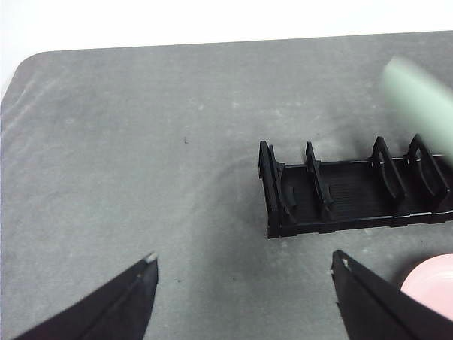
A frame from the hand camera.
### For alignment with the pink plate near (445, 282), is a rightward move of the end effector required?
Yep.

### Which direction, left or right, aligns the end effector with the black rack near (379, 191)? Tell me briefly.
From what I can see, right.

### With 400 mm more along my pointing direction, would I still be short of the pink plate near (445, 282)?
Nope.

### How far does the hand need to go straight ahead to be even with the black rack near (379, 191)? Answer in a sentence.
The black rack near (379, 191) is 379 mm ahead.

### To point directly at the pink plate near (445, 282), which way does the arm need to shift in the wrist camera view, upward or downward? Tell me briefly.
Down, toward the pink plate near (445, 282).

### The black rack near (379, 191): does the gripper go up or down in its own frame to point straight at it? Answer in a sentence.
It's down.

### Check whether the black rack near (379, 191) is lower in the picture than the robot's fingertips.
Nope.

